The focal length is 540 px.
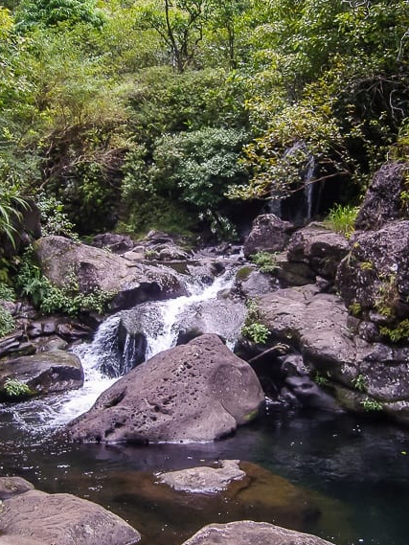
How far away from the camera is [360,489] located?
241 inches

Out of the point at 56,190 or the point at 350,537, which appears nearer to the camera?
the point at 350,537

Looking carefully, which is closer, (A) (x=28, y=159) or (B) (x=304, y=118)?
(B) (x=304, y=118)

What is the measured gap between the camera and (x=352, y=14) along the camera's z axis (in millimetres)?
10193

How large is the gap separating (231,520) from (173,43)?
1891cm

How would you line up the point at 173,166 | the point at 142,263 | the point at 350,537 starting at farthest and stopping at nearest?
the point at 173,166, the point at 142,263, the point at 350,537

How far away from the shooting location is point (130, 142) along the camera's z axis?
17.9m

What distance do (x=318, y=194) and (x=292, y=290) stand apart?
465cm

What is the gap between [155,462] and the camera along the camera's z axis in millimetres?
6891

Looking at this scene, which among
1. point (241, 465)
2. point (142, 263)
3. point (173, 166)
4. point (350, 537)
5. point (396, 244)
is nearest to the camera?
point (350, 537)

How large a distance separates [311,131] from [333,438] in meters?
6.11

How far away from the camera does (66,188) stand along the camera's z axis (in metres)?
17.4

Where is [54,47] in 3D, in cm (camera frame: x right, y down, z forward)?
(-460, -687, 1672)

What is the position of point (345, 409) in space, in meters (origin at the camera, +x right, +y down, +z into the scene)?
(2.16, 2.10, 8.30)

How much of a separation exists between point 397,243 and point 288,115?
380 centimetres

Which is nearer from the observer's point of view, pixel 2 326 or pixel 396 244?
pixel 396 244

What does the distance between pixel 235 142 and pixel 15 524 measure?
13.2m

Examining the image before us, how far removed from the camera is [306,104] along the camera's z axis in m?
11.3

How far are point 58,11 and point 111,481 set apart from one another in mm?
23361

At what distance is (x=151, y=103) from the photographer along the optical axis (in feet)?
61.8

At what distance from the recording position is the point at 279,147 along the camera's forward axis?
14.2m

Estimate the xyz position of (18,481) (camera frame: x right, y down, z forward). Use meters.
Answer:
(-2.05, 2.31, 5.89)

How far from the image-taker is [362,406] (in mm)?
8054
